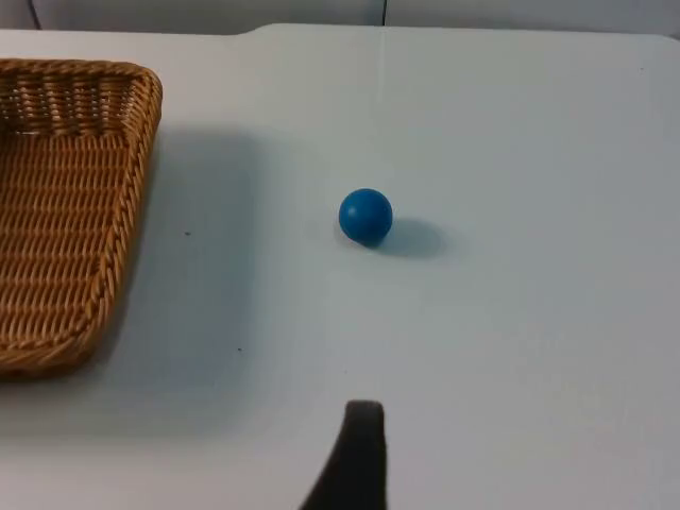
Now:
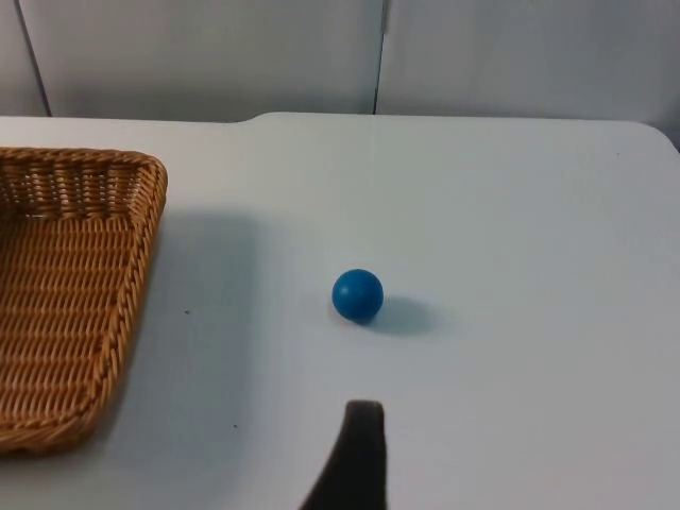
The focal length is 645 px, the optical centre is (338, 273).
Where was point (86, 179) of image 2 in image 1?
[77, 92]
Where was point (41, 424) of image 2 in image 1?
[36, 345]
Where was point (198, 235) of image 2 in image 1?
[197, 154]
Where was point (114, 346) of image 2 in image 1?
[110, 266]
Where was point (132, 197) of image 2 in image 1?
[126, 112]
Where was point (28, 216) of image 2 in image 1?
[18, 133]
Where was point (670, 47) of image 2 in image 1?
out of view
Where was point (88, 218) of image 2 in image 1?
[81, 135]
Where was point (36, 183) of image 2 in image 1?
[25, 97]
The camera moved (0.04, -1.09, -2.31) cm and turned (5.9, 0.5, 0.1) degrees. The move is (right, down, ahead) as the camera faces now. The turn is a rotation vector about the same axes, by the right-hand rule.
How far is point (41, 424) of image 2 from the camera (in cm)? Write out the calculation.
In image 1: (36, 345)
Lens distortion: small
With the camera's turn undone = (36, 345) rotated by (-5.9, -0.5, -0.1) degrees = (24, 414)
Parallax in x = 24 - 41 = -17 px
Pixels from centre = 24 - 338 = -314 px
Depth = (focal length * move right - pixels from centre * move ahead) / parallax = (645 * 0.04 - (-314) * (-2.31)) / (-17) = (25.8 - 725.34) / (-17) = -699.54 / (-17) = 41.1 cm
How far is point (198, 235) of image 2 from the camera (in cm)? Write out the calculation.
In image 1: (197, 154)
Lens distortion: small
With the camera's turn undone = (197, 154) rotated by (-5.9, -0.5, -0.1) degrees = (193, 222)
Parallax in y = 222 - 235 = -13 px
Pixels from centre = 222 - 273 = -51 px
Depth = (focal length * move down - pixels from centre * move ahead) / parallax = (645 * (-1.09) - (-51) * (-2.31)) / (-13) = (-703.05 - 117.81) / (-13) = -820.86 / (-13) = 63.1 cm
